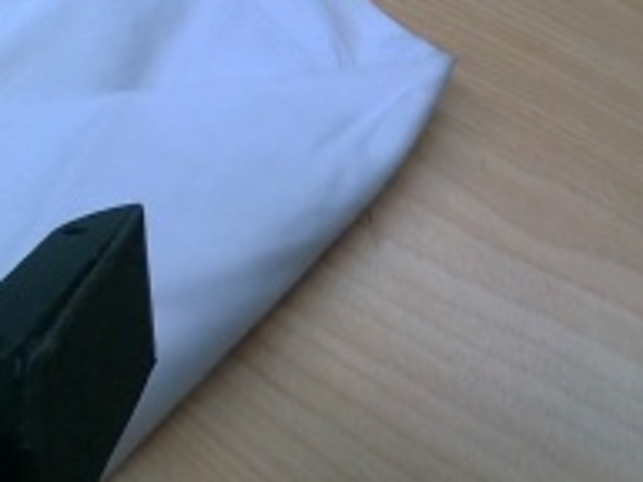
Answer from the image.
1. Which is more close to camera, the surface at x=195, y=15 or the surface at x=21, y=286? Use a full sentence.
The nearer to the camera, of the surface at x=195, y=15 and the surface at x=21, y=286, is the surface at x=21, y=286.
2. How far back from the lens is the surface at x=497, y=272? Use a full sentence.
The distance from the camera to the surface at x=497, y=272 is 17.5cm.
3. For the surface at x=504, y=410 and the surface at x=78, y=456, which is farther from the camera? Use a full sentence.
Comparing the surface at x=504, y=410 with the surface at x=78, y=456, the object at greater depth is the surface at x=504, y=410.
